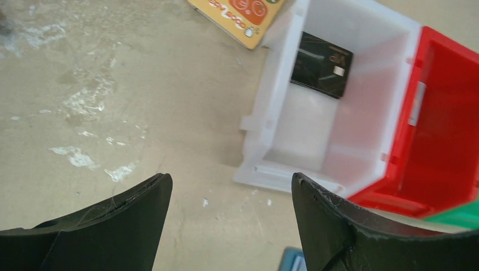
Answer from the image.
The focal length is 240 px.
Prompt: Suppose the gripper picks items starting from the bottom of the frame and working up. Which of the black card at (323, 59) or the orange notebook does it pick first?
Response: the black card

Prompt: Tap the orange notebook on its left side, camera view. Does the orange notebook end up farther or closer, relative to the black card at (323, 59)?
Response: closer

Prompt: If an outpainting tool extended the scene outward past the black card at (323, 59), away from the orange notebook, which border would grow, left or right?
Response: right

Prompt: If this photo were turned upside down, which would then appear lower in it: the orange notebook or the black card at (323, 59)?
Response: the orange notebook

